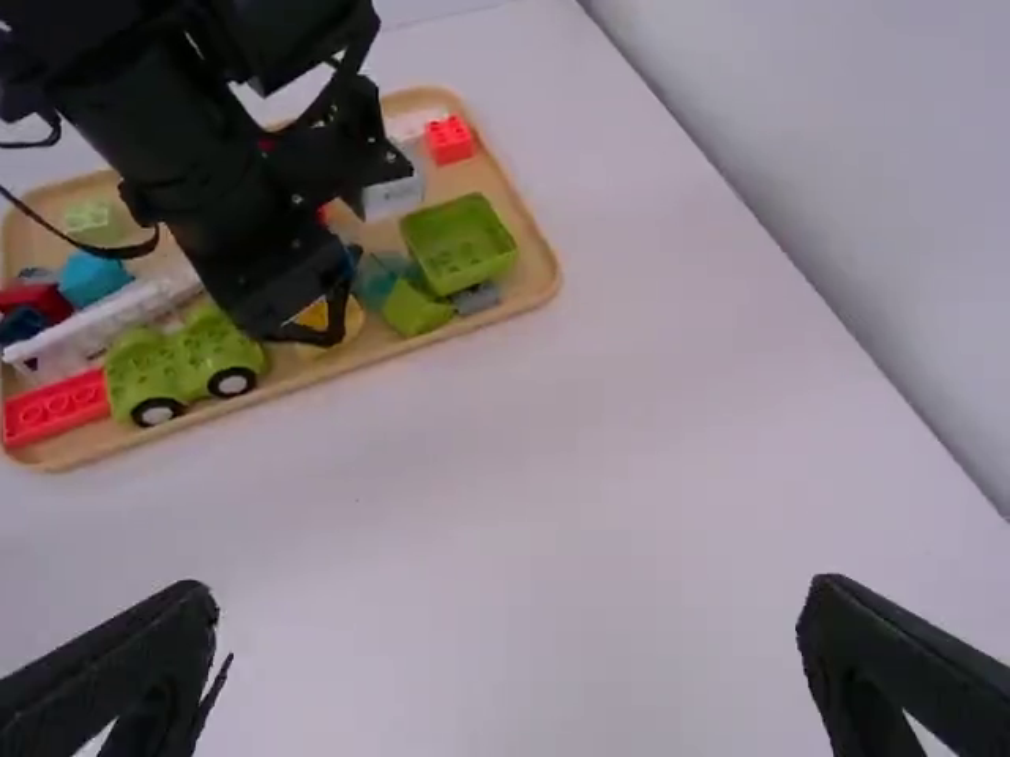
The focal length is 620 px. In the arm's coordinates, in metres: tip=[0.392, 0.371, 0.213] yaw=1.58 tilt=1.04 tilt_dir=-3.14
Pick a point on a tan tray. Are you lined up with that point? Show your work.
Tan tray: at (531, 284)
Spot straight below the gripper: (516, 734)
Offset right in the image ≈ 0.015 m
Offset up in the image ≈ 0.285 m
Image right, in the arm's axes = (cos(yaw), sin(yaw)) = (cos(1.58), sin(1.58)) = (-0.009, 1.000)
Image up, in the arm's axes = (-sin(yaw), cos(yaw)) = (-1.000, -0.009)
Move = offset right · image right + offset up · image up = 0.015 · (-0.009, 1.000) + 0.285 · (-1.000, -0.009) = (-0.285, 0.012) m
New position = tip + move = (0.392, 0.371) + (-0.285, 0.012) = (0.107, 0.383) m
Distance to move = √((-0.285)² + 0.012²) = 0.285 m
Lined up (within 0.02 m)? 0.285 ≥ 0.02, so no
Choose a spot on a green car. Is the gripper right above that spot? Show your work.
Green car: at (160, 371)
Spot straight below the gripper: (516, 734)
Offset right in the image ≈ -0.220 m
Offset up in the image ≈ 0.199 m
Image right, in the arm's axes = (cos(yaw), sin(yaw)) = (cos(1.58), sin(1.58)) = (-0.009, 1.000)
Image up, in the arm's axes = (-sin(yaw), cos(yaw)) = (-1.000, -0.009)
Move = offset right · image right + offset up · image up = -0.220 · (-0.009, 1.000) + 0.199 · (-1.000, -0.009) = (-0.197, -0.222) m
New position = tip + move = (0.392, 0.371) + (-0.197, -0.222) = (0.195, 0.149) m
Distance to move = √((-0.197)² + (-0.222)²) = 0.297 m
Lined up (within 0.02 m)? 0.297 ≥ 0.02, so no
